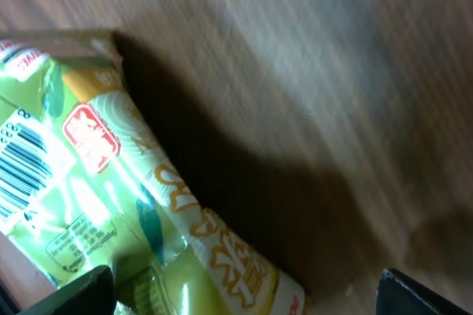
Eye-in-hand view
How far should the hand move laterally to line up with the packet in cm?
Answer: 5.6 centimeters to the left
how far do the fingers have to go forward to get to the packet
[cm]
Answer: 1.2 centimeters
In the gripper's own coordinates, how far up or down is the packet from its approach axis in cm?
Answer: 4.0 centimeters up
